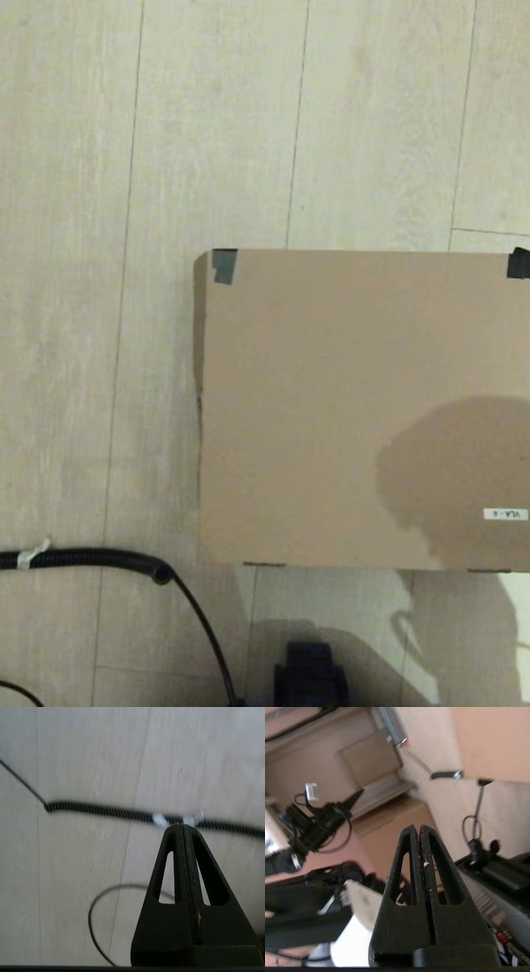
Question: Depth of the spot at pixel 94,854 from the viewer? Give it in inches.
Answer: Roughly 22.8 in.

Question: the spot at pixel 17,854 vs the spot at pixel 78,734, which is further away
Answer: The spot at pixel 17,854.

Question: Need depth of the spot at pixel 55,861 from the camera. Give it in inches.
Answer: Roughly 24.6 in.

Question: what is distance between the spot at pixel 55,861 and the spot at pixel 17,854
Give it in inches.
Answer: Roughly 4.4 in.

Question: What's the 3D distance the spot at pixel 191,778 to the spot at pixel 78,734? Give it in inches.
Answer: Roughly 9.5 in.

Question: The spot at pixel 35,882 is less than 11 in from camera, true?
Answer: No.

